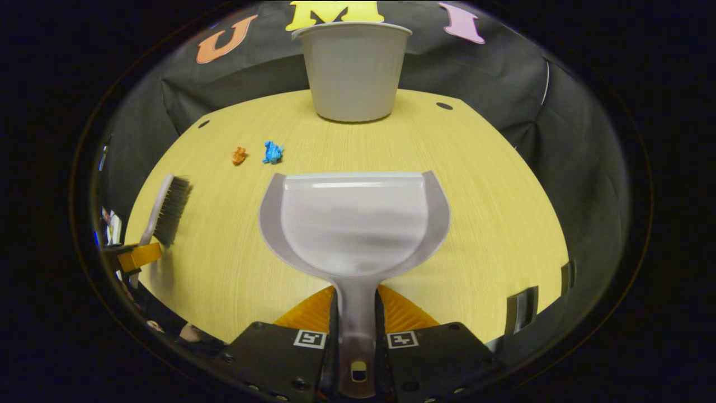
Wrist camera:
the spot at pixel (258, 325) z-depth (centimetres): 7
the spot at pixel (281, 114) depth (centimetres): 39
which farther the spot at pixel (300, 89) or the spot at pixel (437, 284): spot at pixel (300, 89)
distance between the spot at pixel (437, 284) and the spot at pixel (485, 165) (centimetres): 29
